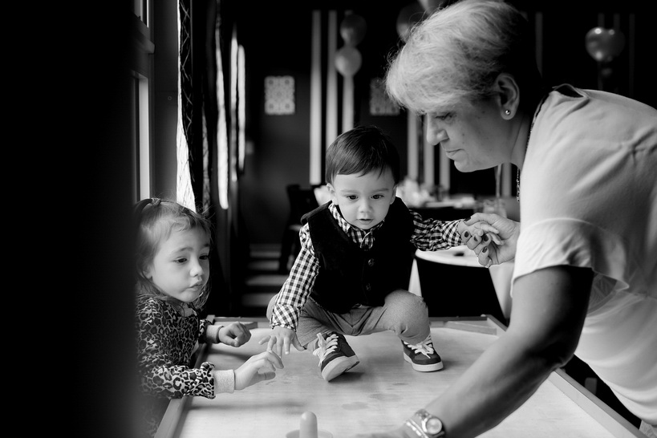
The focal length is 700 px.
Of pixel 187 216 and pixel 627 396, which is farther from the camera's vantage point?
pixel 187 216

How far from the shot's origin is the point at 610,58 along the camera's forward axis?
29.5 feet

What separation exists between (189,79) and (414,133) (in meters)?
8.48

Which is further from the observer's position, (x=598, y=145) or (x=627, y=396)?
(x=627, y=396)

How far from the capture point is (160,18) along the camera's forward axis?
2711 mm

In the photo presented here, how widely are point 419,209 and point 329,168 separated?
3664 mm

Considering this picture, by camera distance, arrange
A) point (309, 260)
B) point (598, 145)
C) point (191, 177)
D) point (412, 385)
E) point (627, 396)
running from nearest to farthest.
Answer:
1. point (598, 145)
2. point (627, 396)
3. point (412, 385)
4. point (309, 260)
5. point (191, 177)

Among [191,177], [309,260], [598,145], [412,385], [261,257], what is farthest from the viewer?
[261,257]

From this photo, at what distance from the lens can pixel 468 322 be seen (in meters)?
2.33

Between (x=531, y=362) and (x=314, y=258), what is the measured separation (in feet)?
3.56

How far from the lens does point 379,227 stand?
203 centimetres

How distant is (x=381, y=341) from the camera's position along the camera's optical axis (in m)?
2.13

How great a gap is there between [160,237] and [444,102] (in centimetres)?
81

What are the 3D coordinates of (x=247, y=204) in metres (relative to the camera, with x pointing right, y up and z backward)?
(-1.28, 0.23, -11.05)

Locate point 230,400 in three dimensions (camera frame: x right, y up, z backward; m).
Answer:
(-0.21, -0.40, -1.53)

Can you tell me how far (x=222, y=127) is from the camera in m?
6.28

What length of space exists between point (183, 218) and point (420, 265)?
2474 millimetres

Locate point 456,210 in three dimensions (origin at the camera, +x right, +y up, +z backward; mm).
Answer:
(983, 64, -5381)

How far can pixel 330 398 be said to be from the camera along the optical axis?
157cm

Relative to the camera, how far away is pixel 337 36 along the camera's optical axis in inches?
449

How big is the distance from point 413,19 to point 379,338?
17.3 ft

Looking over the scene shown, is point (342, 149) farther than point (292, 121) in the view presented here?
No

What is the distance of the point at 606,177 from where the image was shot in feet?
3.55
